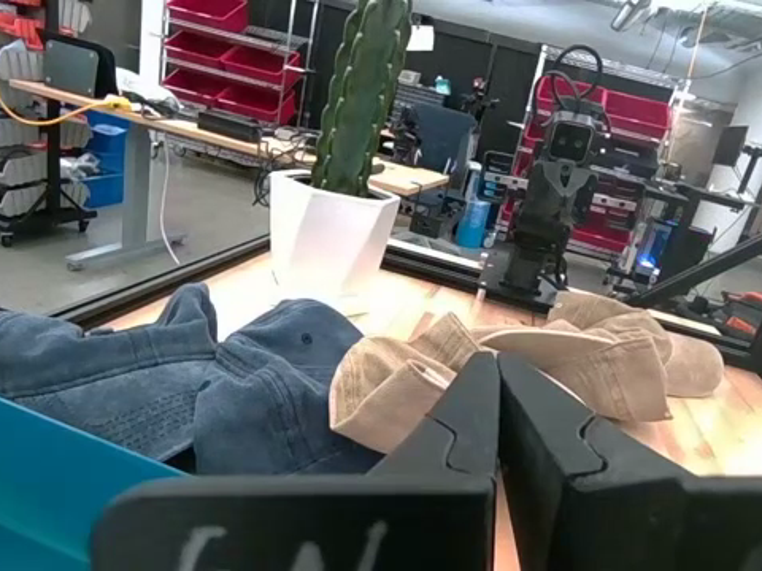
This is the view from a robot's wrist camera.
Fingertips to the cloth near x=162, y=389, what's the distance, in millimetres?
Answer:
286 mm.
